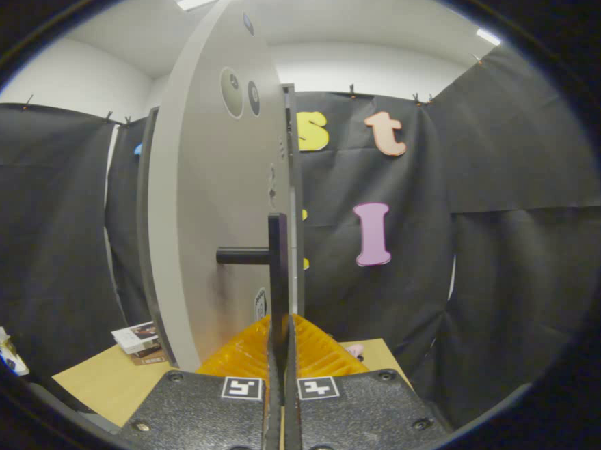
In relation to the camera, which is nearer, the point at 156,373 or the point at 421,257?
the point at 156,373

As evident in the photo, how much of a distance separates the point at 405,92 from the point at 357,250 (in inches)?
44.37

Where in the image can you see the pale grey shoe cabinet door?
(210, 207)

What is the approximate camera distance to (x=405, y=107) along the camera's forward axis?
986mm

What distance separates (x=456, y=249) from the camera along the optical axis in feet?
2.96

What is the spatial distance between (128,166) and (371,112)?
1.37m

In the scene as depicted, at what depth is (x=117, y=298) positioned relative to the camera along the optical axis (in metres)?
0.87

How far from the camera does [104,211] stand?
872mm

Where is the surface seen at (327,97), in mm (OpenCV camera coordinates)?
(165, -787, 1014)

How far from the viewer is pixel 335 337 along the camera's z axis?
0.99m

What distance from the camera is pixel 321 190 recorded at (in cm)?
100.7

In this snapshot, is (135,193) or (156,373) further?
(135,193)

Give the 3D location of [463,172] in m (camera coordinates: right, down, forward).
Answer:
(0.764, -0.290, 0.812)

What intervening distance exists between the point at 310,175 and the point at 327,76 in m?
0.84

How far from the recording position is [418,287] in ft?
3.17

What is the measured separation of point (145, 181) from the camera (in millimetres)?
444

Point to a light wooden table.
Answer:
(107,385)

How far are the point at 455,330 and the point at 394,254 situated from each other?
58.0cm

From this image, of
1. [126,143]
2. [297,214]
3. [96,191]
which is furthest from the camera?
[126,143]
